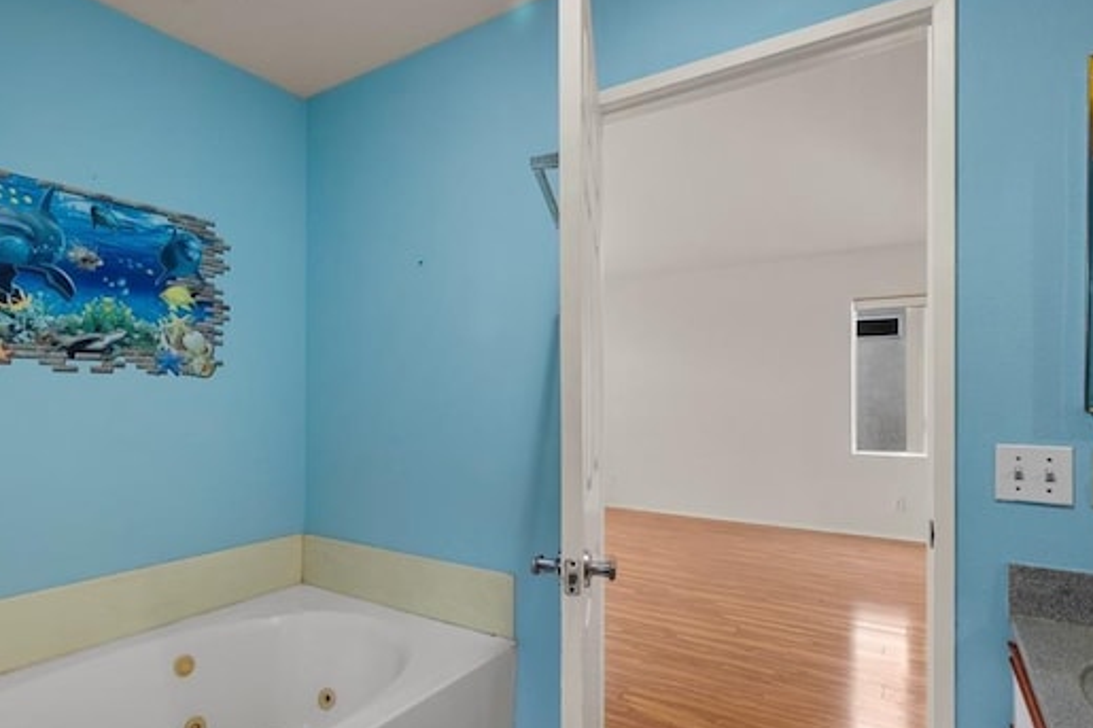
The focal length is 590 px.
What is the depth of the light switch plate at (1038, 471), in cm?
116.6
